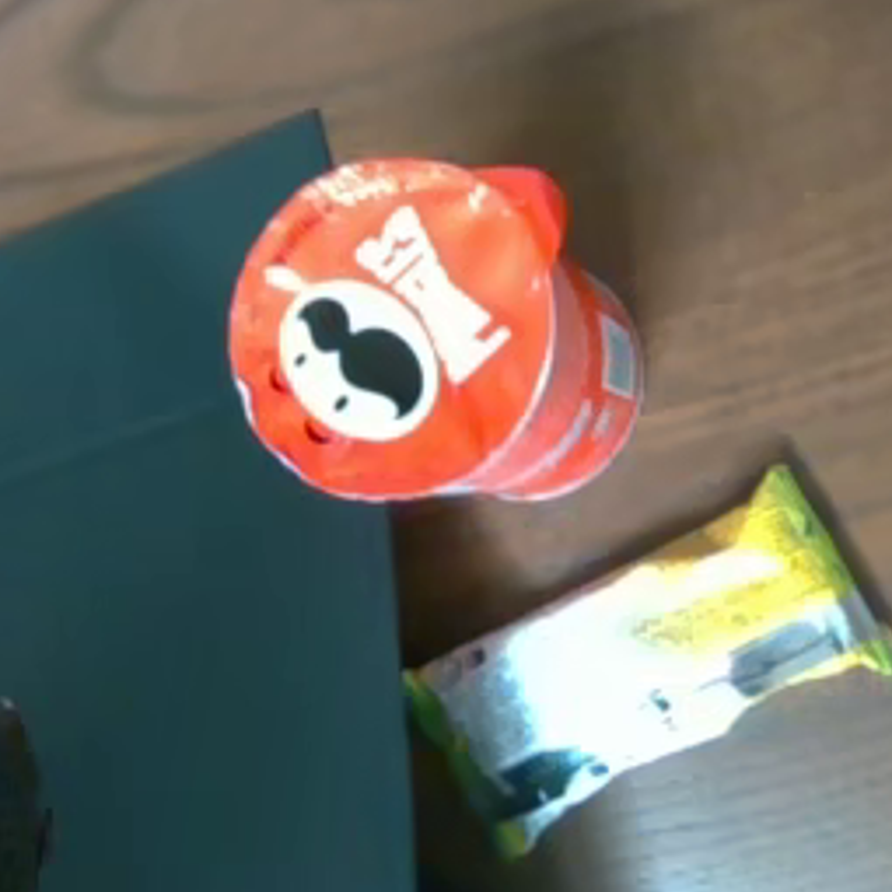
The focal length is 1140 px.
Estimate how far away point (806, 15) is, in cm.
31.6
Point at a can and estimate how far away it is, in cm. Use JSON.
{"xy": [435, 362], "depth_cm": 22.8}
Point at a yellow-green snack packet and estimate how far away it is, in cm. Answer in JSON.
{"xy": [631, 669], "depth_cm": 28.4}
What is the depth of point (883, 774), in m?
0.29
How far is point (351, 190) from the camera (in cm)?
23.4
